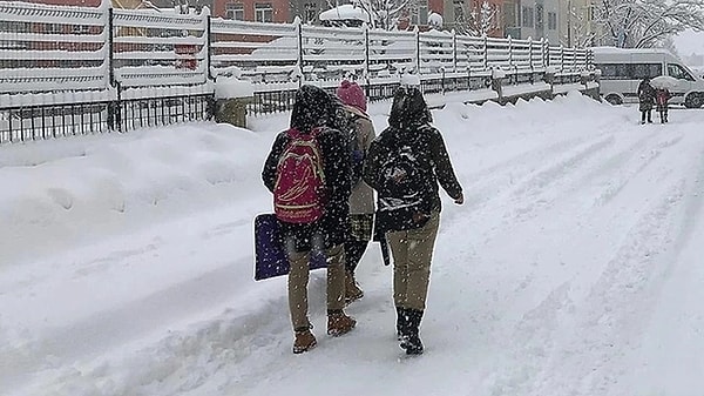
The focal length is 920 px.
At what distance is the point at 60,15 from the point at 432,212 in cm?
630

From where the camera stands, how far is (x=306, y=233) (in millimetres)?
6102

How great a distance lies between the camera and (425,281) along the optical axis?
6.07m

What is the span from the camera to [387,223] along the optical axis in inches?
239

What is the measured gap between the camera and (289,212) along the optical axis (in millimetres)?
6070

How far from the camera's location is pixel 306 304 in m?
6.26

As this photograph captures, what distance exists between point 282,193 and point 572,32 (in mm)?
68332

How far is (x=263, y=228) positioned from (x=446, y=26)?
4945 cm

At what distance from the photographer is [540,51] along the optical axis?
3416 centimetres

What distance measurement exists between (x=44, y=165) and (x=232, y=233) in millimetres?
2001

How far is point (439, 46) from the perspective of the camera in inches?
912

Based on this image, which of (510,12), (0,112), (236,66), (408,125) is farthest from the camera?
(510,12)

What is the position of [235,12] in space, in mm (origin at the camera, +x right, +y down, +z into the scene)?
(-6566, -10427, 52000)

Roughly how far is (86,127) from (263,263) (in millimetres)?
5082

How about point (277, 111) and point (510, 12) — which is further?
point (510, 12)

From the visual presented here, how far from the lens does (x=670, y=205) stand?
11203 mm

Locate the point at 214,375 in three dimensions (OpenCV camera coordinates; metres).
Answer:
(-0.85, 1.10, 5.72)

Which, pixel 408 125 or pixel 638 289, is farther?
pixel 638 289

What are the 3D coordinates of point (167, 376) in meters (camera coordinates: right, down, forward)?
(-1.13, 1.09, 5.63)

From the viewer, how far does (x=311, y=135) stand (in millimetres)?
6043

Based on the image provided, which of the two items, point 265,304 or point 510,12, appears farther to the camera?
point 510,12

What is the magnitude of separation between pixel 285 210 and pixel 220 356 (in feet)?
3.40

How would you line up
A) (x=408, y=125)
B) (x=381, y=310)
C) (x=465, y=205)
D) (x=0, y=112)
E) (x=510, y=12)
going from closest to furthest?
(x=408, y=125) → (x=381, y=310) → (x=0, y=112) → (x=465, y=205) → (x=510, y=12)
